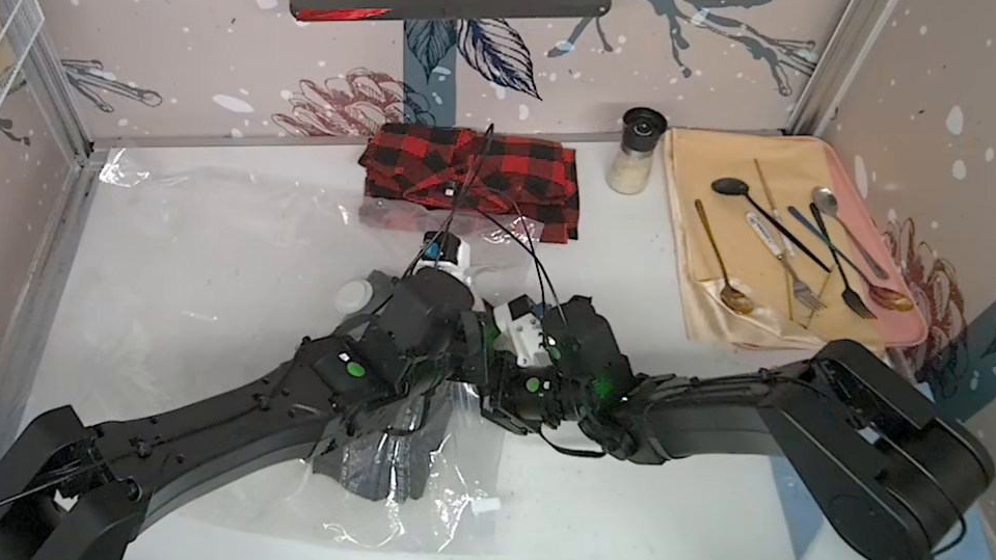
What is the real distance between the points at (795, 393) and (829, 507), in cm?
7.5
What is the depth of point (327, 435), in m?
0.577
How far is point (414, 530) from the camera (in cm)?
80.7
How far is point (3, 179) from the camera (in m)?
1.084
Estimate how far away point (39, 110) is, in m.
1.191
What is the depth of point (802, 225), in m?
1.110
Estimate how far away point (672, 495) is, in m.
0.870
